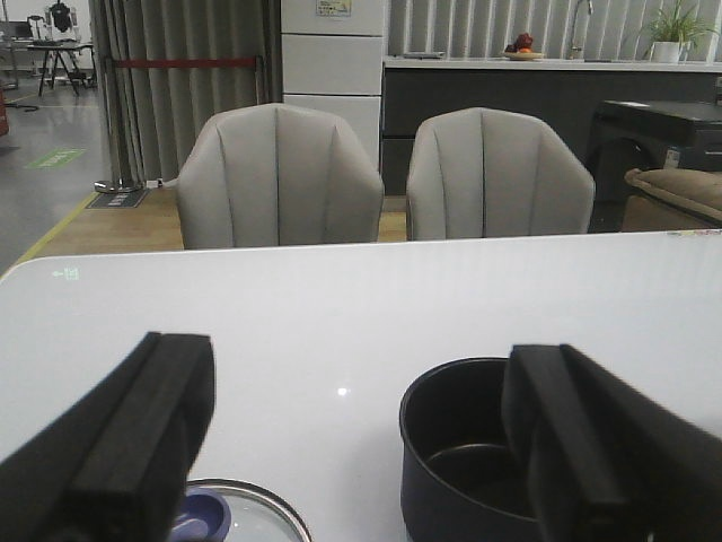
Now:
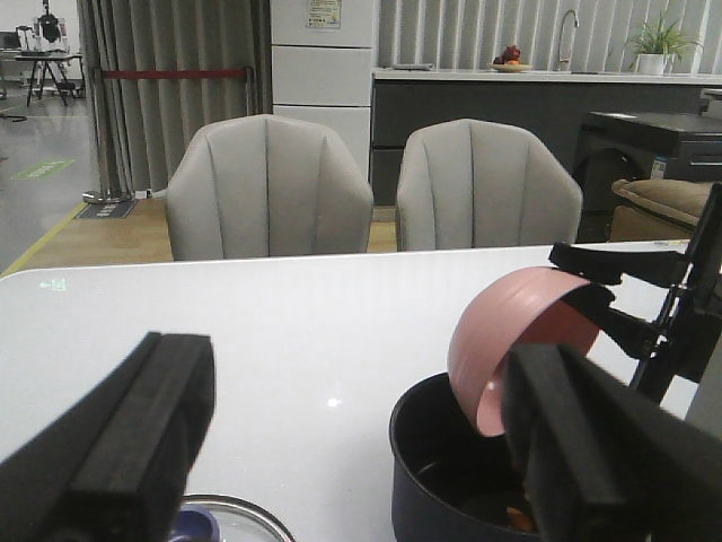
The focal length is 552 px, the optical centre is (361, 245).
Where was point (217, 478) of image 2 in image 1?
[228, 463]
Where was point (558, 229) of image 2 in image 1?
[570, 219]
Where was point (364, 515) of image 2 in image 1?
[374, 501]
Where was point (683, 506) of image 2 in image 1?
on the gripper
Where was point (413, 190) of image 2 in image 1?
[423, 179]
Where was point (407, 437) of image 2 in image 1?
[417, 425]
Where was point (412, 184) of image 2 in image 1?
[422, 174]
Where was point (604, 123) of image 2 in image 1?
[617, 112]
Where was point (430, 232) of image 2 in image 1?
[440, 221]
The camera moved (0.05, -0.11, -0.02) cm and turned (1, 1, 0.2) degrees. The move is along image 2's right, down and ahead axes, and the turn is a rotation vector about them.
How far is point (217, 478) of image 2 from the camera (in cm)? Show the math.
Match in image 1: (228, 463)
Lens distortion: small
Without the rotation = (228, 463) rotated by (-1, -1, -0.2) degrees = (218, 476)
Disparity in y = 476 - 478 = -2 px, too small to triangulate
Depth by eye ≈ 45.4 cm
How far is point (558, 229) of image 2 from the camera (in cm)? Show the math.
Match in image 1: (570, 219)
Lens distortion: small
Without the rotation = (570, 219) rotated by (-1, -1, -0.2) degrees = (559, 228)
Disparity in x = 559 - 558 = 1 px, too small to triangulate
Depth by eye ≈ 134.2 cm
